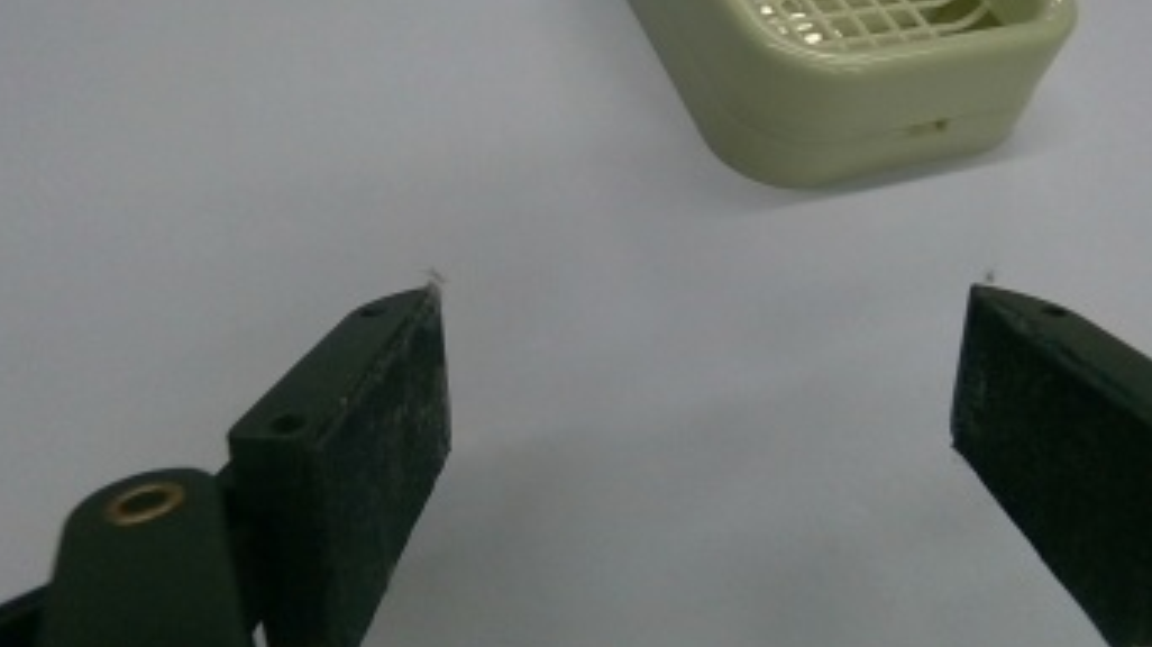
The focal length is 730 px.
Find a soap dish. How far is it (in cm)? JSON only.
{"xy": [850, 11], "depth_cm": 18.0}
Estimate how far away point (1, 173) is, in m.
0.150
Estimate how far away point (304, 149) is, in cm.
16.1
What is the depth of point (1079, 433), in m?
0.076
